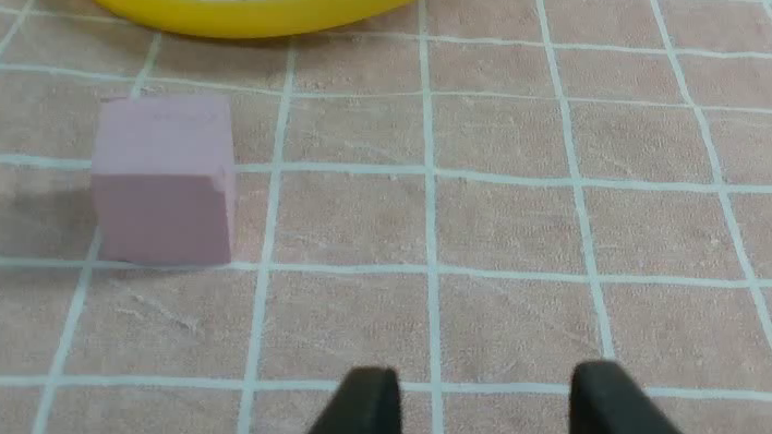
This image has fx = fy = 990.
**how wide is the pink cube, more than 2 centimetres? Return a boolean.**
true

